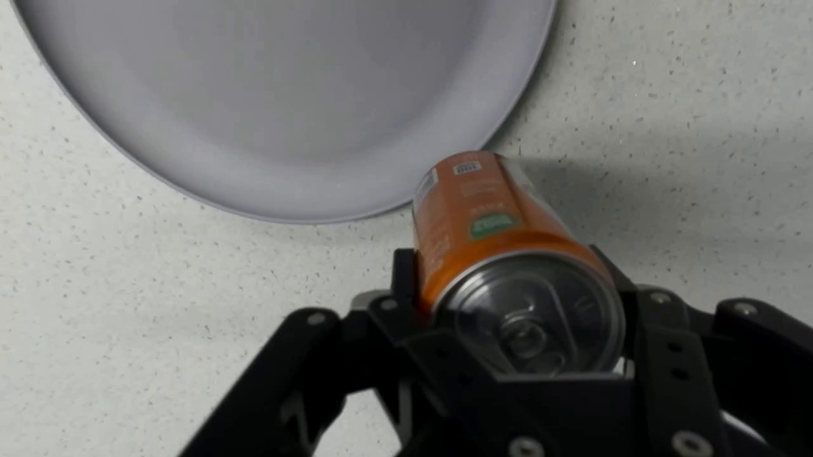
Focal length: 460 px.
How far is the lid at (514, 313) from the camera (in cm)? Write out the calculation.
Actual span: about 5.1 cm
Edge pixels: (437, 313), (622, 313)
Apparent span = 622 - 437 = 185 px
Distance from the camera = focal length * actual span / apparent span = 460 * 5.1 / 185 = 12.7 cm
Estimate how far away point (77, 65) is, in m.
0.244
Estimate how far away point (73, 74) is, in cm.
24.4
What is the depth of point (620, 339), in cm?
13.0
